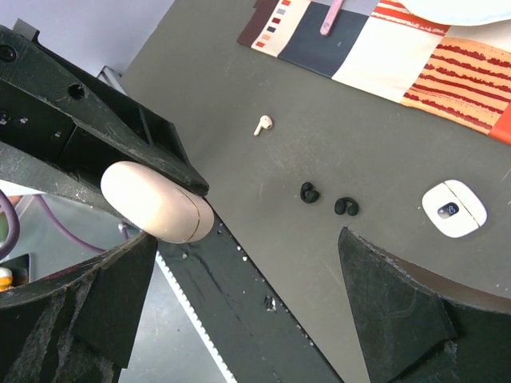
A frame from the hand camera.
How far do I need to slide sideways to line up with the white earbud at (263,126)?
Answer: Right: 15 mm
